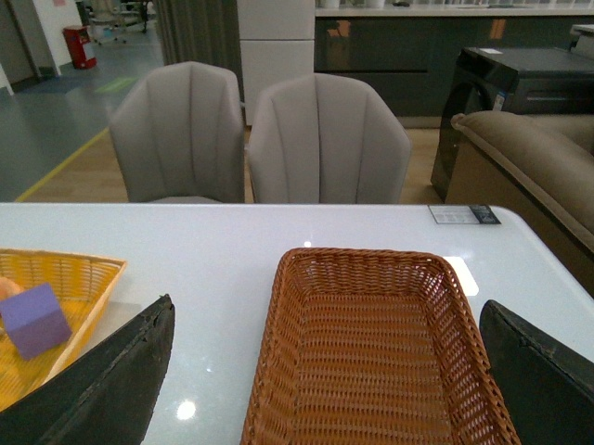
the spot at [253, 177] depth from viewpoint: 99.7 centimetres
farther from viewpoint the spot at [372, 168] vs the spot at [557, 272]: the spot at [372, 168]
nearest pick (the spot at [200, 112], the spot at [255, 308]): the spot at [255, 308]
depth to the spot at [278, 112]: 101.0 centimetres
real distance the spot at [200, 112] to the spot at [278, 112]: 27.0 centimetres
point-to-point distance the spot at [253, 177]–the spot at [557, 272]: 70.8 centimetres
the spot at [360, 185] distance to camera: 109.5 centimetres
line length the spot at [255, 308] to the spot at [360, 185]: 65.2 centimetres
